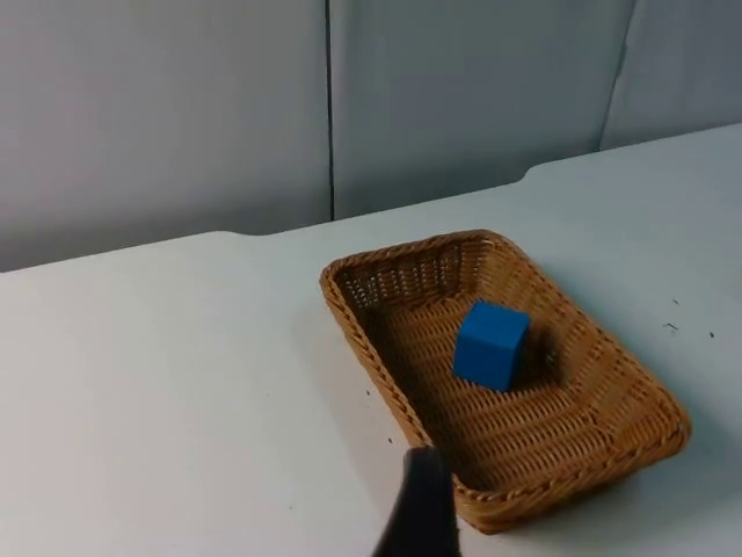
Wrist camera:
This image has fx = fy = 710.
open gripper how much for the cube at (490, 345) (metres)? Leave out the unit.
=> 0.054
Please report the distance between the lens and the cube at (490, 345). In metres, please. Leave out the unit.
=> 0.582
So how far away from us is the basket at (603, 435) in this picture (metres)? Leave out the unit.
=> 0.570
